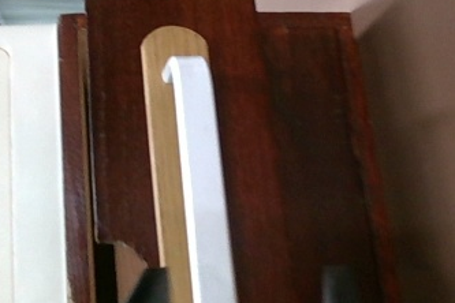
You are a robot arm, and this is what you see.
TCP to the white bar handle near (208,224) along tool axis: 0.6 centimeters
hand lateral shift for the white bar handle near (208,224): Left 1.0 centimeters
